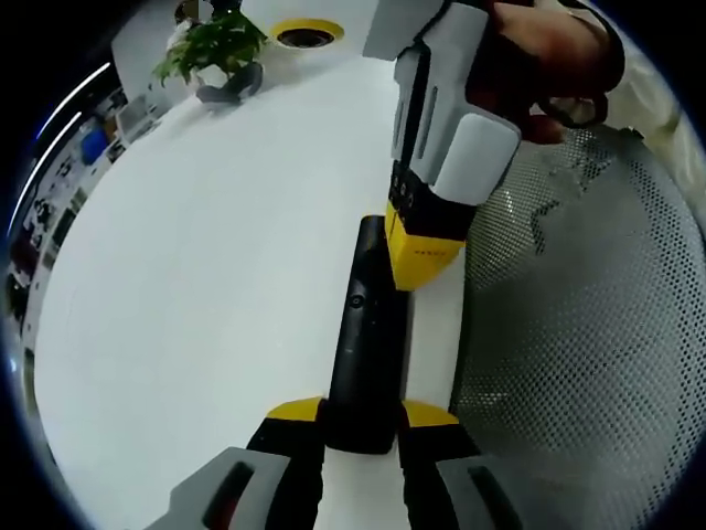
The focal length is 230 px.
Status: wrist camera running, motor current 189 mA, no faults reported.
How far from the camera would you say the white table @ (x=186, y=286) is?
16.0 centimeters
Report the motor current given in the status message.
The motor current is 189 mA.
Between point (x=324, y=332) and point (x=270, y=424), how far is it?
7.4 centimeters
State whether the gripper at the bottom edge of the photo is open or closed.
The gripper is open, with its two fingers apart.
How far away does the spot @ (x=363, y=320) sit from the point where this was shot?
13.9 centimeters
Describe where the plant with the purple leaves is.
Its leaves are green; top left.
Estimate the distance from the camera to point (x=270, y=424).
7.7 centimeters
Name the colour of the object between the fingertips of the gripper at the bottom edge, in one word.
Black
